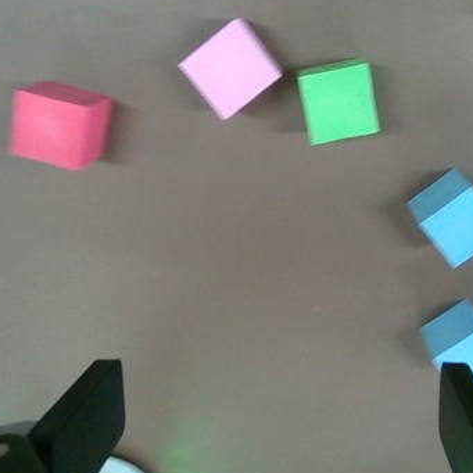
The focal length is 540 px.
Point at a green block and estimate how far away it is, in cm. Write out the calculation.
Pixel: (336, 92)
Edge pixels: (332, 65), (347, 138)
Apparent size = √((347 − 332)² + (138 − 65)²) = 75 px
Physical size ≈ 6.5 cm
Depth = focal length × physical size ÷ apparent size = 540 × 6.5 ÷ 75 = 46.8 cm
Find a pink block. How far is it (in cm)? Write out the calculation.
Pixel: (58, 119)
Edge pixels: (13, 113), (106, 136)
Apparent size = √((106 − 13)² + (136 − 113)²) = 96 px
Physical size ≈ 8.2 cm
Depth = focal length × physical size ÷ apparent size = 540 × 8.2 ÷ 96 = 46.1 cm
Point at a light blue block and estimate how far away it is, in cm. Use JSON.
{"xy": [451, 211], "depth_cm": 50.3}
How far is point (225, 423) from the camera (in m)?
0.652
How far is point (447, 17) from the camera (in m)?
0.505
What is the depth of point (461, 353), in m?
0.551
